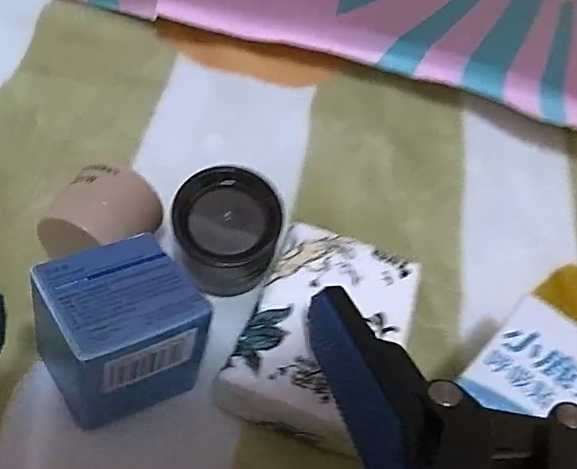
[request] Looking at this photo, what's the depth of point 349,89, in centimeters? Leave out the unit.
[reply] 20.6
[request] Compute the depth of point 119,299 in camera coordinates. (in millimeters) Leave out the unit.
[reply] 115
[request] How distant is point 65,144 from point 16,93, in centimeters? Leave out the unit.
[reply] 3.8
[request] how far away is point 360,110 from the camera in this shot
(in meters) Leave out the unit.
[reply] 0.202
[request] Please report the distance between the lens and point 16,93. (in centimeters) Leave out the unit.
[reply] 17.9
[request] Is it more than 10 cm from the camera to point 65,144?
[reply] Yes.
